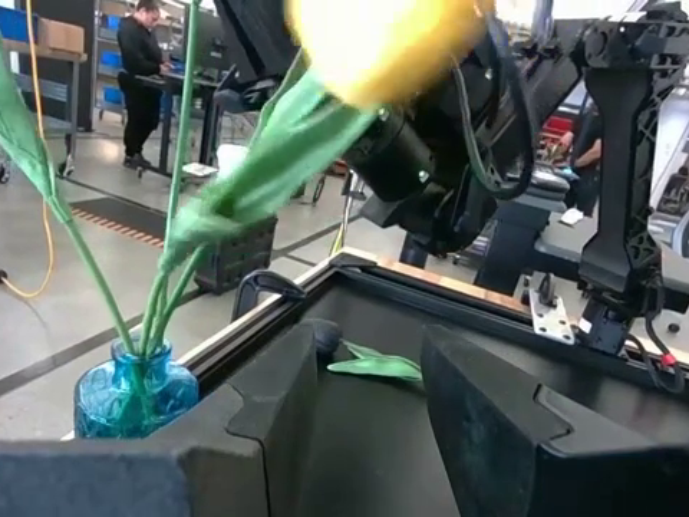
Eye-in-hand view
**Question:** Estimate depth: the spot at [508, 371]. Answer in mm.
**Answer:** 80

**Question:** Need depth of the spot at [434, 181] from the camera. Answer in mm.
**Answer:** 349

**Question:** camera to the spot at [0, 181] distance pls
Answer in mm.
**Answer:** 3359

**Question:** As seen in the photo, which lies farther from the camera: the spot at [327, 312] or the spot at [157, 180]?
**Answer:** spot at [157, 180]

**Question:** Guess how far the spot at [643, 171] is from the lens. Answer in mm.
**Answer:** 491

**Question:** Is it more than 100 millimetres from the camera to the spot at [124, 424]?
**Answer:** yes

